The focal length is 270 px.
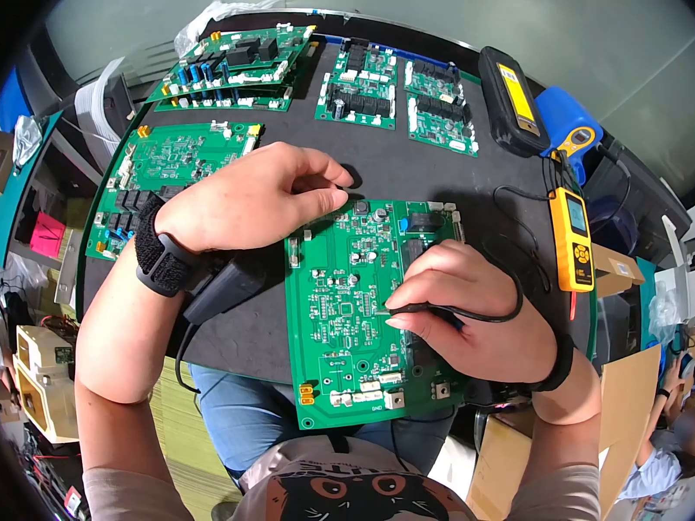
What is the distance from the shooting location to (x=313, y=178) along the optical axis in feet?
0.77

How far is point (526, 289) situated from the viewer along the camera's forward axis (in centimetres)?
25.5

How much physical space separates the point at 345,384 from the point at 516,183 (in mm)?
324

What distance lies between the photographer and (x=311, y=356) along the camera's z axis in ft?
0.69

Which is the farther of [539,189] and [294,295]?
[539,189]

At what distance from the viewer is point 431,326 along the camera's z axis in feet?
0.56

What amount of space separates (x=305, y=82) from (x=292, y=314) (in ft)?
0.94

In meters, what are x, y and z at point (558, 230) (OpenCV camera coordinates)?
(0.277, -0.042, 0.271)

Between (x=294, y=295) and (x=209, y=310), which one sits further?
(x=294, y=295)

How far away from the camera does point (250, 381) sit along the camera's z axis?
20.45 inches

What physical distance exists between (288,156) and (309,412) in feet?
0.65

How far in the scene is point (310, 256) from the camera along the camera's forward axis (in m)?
0.23

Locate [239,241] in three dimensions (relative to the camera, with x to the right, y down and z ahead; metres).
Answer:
(-0.065, -0.012, 0.151)

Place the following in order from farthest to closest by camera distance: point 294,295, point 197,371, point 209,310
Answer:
point 197,371
point 294,295
point 209,310

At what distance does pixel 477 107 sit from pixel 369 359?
0.39m

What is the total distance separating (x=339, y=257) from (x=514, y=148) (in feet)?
0.96

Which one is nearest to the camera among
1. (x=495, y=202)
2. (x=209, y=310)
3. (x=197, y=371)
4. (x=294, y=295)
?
(x=209, y=310)

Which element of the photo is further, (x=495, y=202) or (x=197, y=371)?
(x=197, y=371)

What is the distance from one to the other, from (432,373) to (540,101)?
44.1cm

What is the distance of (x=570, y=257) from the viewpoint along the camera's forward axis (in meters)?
0.25

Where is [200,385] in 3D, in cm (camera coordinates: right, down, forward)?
(-35.2, 28.8, 50.6)

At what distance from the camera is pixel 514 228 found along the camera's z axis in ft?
0.90

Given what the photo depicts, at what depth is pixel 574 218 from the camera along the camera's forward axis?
264mm
